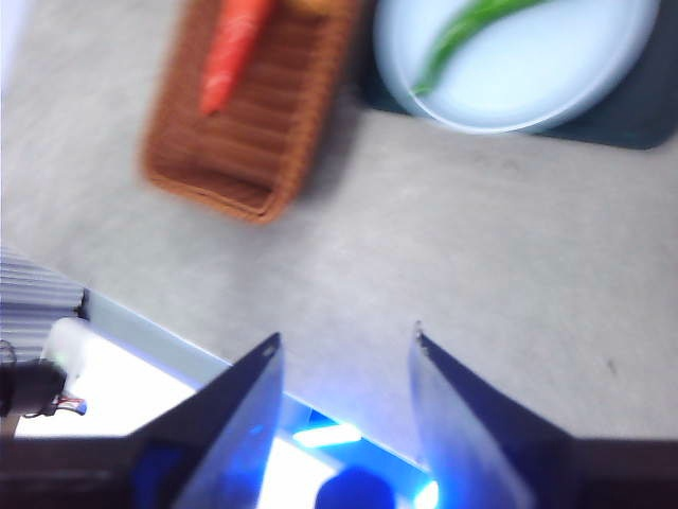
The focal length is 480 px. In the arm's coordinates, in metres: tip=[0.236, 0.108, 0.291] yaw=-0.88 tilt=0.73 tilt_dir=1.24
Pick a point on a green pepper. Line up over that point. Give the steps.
Green pepper: at (479, 18)
Where the gripper would land: (498, 371)
Error right in the picture ≈ 0.007 m, ignoring height (the point only appears left of the landing spot because of the viewpoint)
Error up in the picture ≈ 0.274 m
Picture right, in the arm's axes = (cos(yaw), sin(yaw)) = (cos(-0.88), sin(-0.88)) = (0.637, -0.771)
Picture up, in the arm's axes = (-sin(yaw), cos(yaw)) = (0.771, 0.637)
Move = error right × picture right + error up × picture up = 0.007 × (0.637, -0.771) + 0.274 × (0.771, 0.637) = (0.216, 0.169) m
Target = tip + move = (0.236, 0.108) + (0.216, 0.169) = (0.452, 0.277) m
Length of the move = √(0.216² + 0.169²) = 0.274 m
Already lined up (within 0.02 m)? 0.274 ≥ 0.02, so no
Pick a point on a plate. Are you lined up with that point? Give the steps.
Plate: at (540, 66)
Where the gripper would land: (498, 371)
Error right in the picture ≈ 0.050 m
Error up in the picture ≈ 0.234 m
Picture right, in the arm's axes = (cos(yaw), sin(yaw)) = (cos(-0.88), sin(-0.88)) = (0.637, -0.771)
Picture up, in the arm's axes = (-sin(yaw), cos(yaw)) = (0.771, 0.637)
Move = error right × picture right + error up × picture up = 0.050 × (0.637, -0.771) + 0.234 × (0.771, 0.637) = (0.212, 0.111) m
Target = tip + move = (0.236, 0.108) + (0.212, 0.111) = (0.448, 0.219) m
Length of the move = √(0.212² + 0.111²) = 0.239 m
Lined up (within 0.02 m)? 0.239 ≥ 0.02, so no
